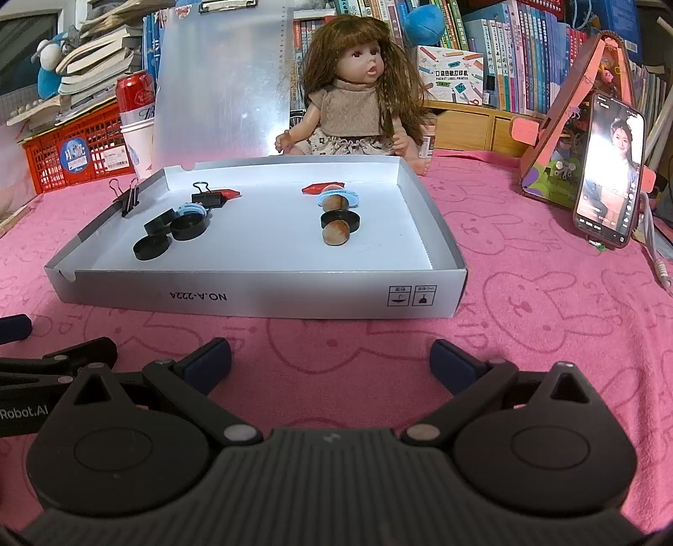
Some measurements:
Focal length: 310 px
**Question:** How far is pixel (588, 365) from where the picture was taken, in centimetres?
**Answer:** 13.7

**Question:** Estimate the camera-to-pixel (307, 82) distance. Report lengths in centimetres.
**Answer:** 38.9

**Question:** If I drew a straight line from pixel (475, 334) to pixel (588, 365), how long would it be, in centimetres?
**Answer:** 8.2

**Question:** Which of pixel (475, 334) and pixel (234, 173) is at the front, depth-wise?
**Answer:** pixel (475, 334)

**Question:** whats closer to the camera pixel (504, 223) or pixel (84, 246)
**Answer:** pixel (84, 246)

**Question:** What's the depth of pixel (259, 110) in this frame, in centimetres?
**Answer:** 41.9

